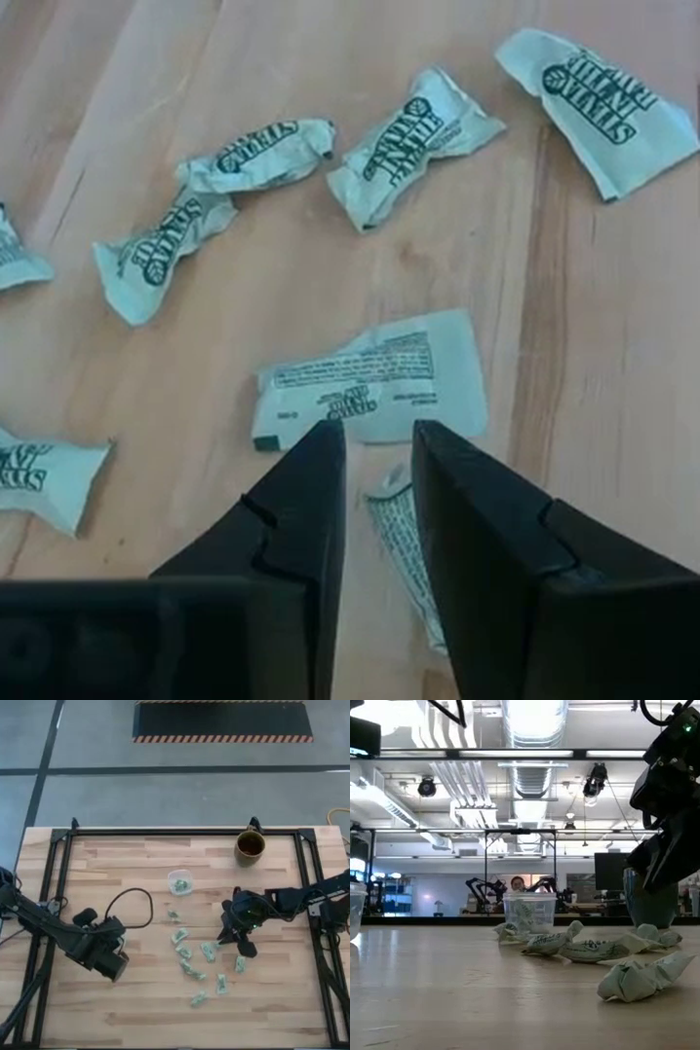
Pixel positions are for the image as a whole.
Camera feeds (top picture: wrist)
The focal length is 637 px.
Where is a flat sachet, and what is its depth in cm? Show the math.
Location: (374, 382)
Endpoints: (259, 389), (480, 372)
Size in the image = sqrt((480 - 259)^2 + (389 - 372)^2) = 222 px
Actual size: about 5.9 cm
Depth = focal length * actual size / size in the image = 637 * 5.9 / 222 = 16.9 cm
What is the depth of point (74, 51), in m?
0.276
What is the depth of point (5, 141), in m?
0.264
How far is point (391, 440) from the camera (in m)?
0.163
